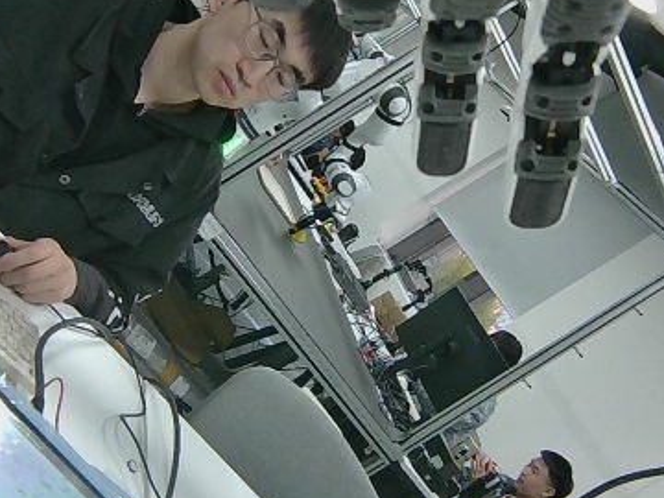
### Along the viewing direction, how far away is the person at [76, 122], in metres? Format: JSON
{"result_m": 1.217}

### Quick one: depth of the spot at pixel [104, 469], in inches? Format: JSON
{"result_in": 38.0}

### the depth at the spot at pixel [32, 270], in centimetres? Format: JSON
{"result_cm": 99.8}

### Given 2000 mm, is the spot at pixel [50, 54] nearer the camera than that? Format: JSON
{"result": true}

